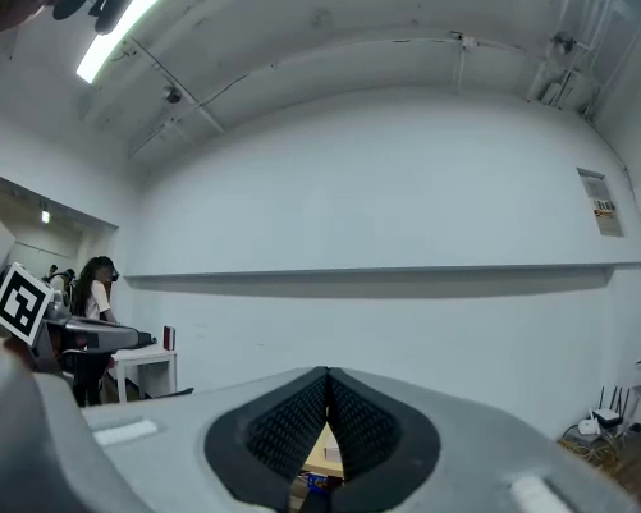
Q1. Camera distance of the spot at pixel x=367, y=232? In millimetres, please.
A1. Approx. 1057mm.

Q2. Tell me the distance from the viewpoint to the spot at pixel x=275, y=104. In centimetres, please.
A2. Approx. 164.7cm.

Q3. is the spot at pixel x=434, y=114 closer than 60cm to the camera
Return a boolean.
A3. False

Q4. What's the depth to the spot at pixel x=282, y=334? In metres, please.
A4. Approx. 1.229m.

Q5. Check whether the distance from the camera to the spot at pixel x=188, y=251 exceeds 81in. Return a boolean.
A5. False

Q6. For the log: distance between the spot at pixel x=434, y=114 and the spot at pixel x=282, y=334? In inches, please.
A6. Approx. 76.2in.

